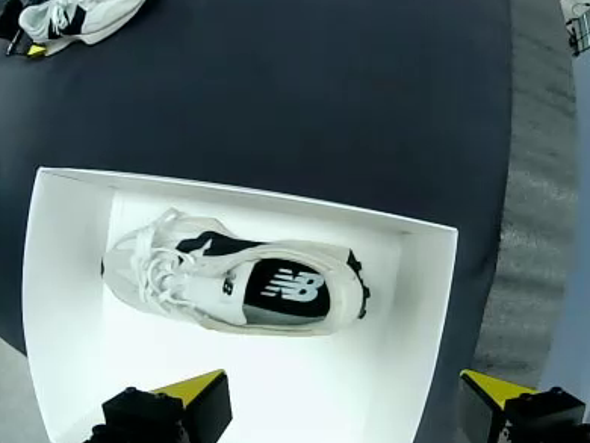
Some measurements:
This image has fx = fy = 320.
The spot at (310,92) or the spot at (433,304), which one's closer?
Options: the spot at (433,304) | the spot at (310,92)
the spot at (433,304)
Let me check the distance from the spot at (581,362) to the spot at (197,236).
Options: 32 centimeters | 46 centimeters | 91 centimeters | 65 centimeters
65 centimeters
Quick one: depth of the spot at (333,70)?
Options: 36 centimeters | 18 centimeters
36 centimeters
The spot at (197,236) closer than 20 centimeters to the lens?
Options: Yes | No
No
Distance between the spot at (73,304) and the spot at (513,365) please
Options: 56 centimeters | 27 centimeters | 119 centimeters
56 centimeters
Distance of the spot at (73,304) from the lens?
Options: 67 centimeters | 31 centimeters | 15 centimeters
31 centimeters
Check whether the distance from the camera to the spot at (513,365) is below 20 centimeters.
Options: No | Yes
No
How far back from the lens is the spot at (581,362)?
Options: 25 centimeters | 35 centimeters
35 centimeters
